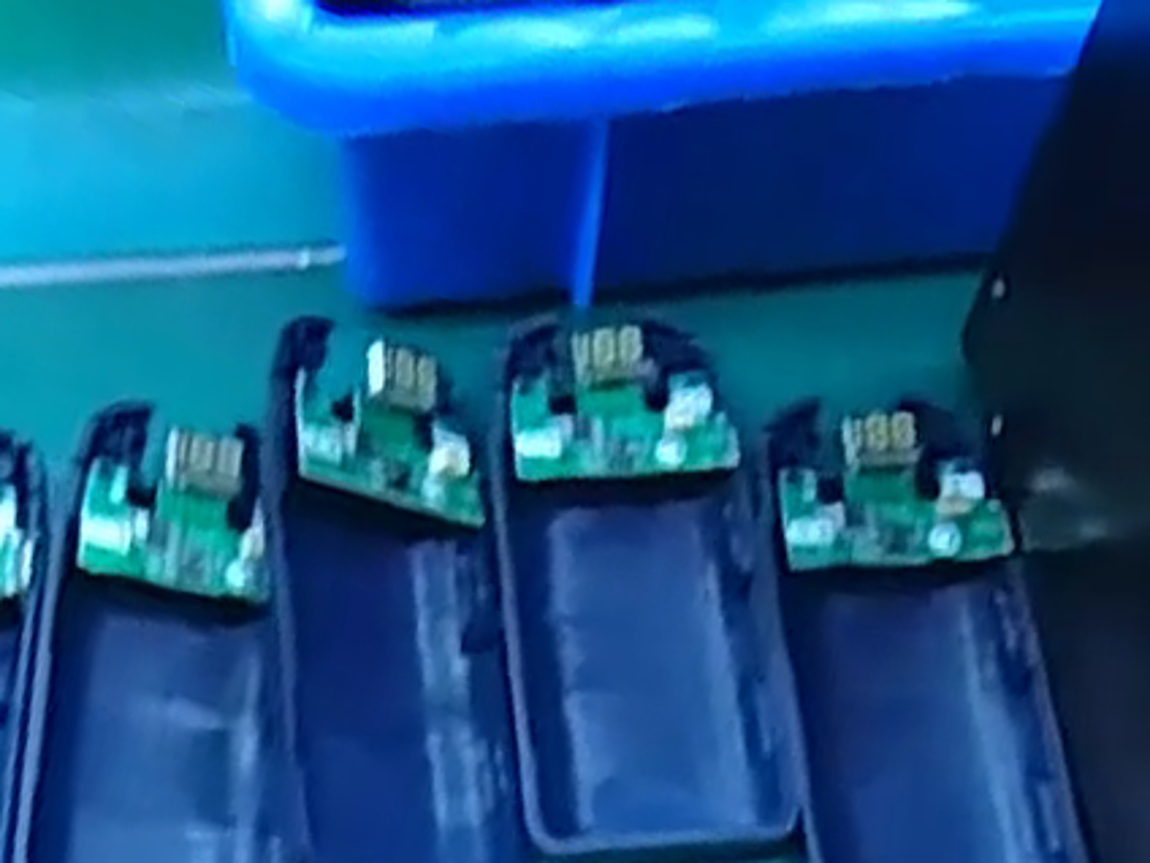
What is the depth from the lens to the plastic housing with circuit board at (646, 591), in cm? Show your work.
Edges: (615, 316), (667, 855)
Real size across the view ≈ 9.5 cm
Size in the image = √((667 - 615)² + (855 - 316)²) = 542 px
Focal length ≈ 1870 px
Depth = focal length · real size / size in the image = 1870 · 9.5 / 542 = 32.8 cm
